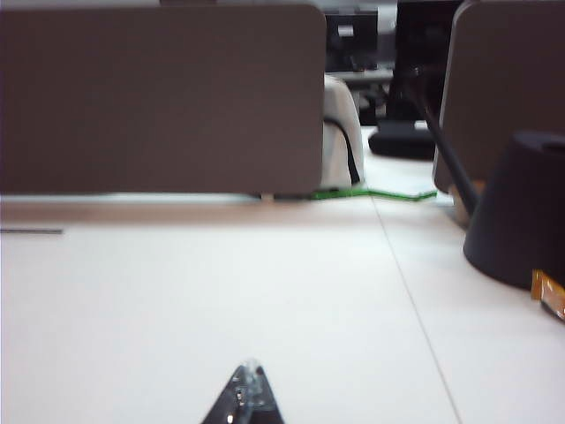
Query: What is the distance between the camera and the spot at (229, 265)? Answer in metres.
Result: about 0.55 meters
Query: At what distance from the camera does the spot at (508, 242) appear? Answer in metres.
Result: about 0.49 meters
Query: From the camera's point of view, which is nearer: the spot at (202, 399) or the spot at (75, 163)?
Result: the spot at (202, 399)
